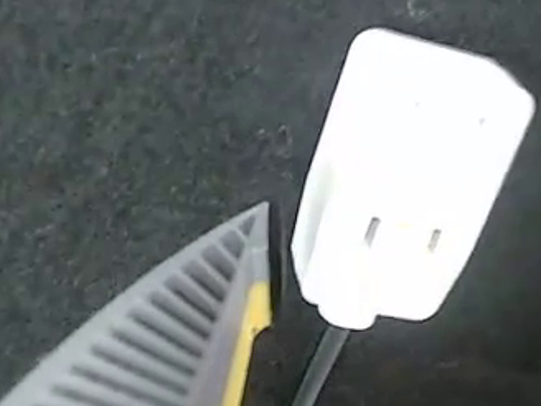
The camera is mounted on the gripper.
1. To grasp the outlet socket, what opening width is needed (centimetres)? Roughly is fine. Reply in plain English.
To grasp the outlet socket, the gripper must open about 3 centimetres.
2. Determine the length of the outlet socket. In centimetres, please. Roughly is fine. Reply in plain English.
The span of the outlet socket along its longest direction is 6 centimetres.
3. What depth does the camera see the outlet socket at (centimetres)? Roughly is fine. Reply in plain English.
In this image, the depth of the outlet socket is roughly 13 centimetres.
